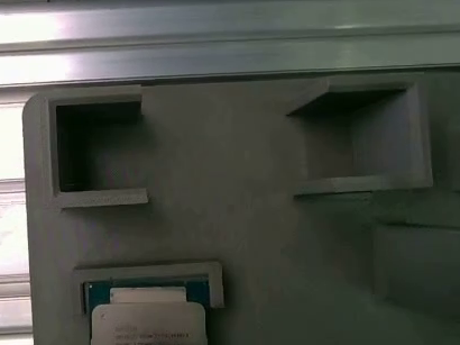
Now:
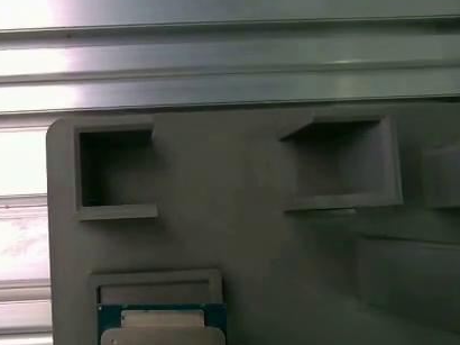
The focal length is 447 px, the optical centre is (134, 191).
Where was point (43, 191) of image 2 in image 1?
[20, 175]
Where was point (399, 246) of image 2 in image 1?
[426, 235]
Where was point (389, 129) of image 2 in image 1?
[417, 99]
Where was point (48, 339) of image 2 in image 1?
[29, 341]
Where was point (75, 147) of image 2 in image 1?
[51, 123]
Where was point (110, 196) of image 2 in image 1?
[96, 180]
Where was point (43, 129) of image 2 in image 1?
[19, 106]
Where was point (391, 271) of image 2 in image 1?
[415, 263]
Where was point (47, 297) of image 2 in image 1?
[27, 294]
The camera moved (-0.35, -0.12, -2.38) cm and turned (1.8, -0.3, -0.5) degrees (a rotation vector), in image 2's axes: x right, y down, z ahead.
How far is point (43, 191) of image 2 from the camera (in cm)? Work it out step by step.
Match in image 1: (20, 175)
Lens distortion: small
Corrected for the turn = (20, 175) rotated by (-1.8, 0.3, 0.5) degrees = (23, 188)
Parallax in x = 23 - 43 = -20 px
Pixels from centre = 23 - 134 = -111 px
Depth = (focal length * move right - pixels from centre * move ahead) / parallax = (447 * (-0.35) - (-111) * (-2.38)) / (-20) = (-156.45 - 264.18) / (-20) = -420.63 / (-20) = 21.0 cm
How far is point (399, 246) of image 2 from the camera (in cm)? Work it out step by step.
Match in image 1: (426, 235)
Lens distortion: small
Corrected for the turn = (426, 235) rotated by (-1.8, 0.3, 0.5) degrees = (430, 252)
Parallax in x = 430 - 399 = 31 px
Pixels from centre = 430 - 134 = 296 px
Depth = (focal length * move right - pixels from centre * move ahead) / parallax = (447 * (-0.35) - 296 * (-2.38)) / 31 = (-156.45 - (-704.48)) / 31 = 548.03 / 31 = 17.7 cm
